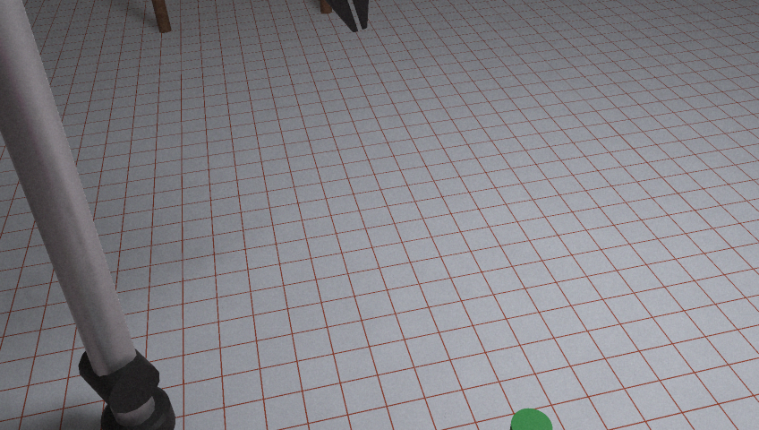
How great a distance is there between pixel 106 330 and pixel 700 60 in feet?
4.09

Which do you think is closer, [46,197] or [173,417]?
[46,197]

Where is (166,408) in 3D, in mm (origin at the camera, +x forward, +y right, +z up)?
(690, -220, -201)

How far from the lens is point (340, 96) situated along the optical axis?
1276 mm

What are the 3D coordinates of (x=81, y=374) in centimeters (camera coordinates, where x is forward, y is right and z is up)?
(64.8, -29.0, -15.5)

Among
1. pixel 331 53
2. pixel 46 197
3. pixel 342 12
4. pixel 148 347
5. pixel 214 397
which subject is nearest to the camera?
pixel 46 197

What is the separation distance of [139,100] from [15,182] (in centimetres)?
29.3

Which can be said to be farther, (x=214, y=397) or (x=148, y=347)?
(x=148, y=347)

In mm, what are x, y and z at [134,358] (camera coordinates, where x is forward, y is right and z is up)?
(636, -234, -137)

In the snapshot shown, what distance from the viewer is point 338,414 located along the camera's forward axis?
0.72 meters

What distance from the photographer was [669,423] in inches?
27.48

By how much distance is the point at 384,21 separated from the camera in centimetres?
155.3

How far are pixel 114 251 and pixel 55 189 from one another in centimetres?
46.2

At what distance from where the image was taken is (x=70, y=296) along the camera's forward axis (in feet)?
1.85

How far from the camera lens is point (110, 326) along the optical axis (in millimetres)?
593

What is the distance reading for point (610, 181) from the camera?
1.04m

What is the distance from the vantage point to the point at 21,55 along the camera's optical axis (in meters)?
0.44

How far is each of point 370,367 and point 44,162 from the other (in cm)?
42.3

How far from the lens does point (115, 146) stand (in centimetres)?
115.6

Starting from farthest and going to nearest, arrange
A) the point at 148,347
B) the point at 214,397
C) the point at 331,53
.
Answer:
the point at 331,53 > the point at 148,347 > the point at 214,397

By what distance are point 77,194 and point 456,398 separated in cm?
44.0

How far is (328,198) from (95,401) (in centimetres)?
43.6
